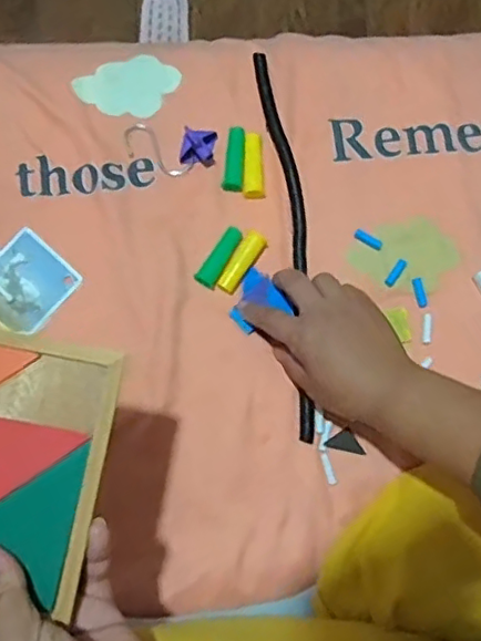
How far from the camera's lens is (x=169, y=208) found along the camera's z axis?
0.575 meters

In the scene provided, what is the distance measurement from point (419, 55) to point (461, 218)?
0.174 meters

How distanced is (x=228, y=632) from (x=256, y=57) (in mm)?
479

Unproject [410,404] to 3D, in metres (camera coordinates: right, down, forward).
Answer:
(0.119, 0.057, 0.455)

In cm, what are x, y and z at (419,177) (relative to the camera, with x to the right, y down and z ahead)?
(16.5, -13.3, 58.7)

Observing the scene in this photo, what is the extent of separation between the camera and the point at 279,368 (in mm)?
562

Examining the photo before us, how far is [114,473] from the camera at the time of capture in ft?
1.778

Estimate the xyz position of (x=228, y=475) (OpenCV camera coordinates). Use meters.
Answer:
(-0.009, 0.126, 0.549)

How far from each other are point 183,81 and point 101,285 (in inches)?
8.14

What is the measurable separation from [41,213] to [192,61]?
0.201m

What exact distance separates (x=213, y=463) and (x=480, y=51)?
470 mm

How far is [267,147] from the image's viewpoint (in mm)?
582

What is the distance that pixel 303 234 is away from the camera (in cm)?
57.7

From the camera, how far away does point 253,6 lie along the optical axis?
1.118 meters

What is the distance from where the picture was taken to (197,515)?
0.539 meters

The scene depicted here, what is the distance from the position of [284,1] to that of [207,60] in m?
0.630

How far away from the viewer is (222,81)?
59.6cm

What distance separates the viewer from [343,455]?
0.552 m
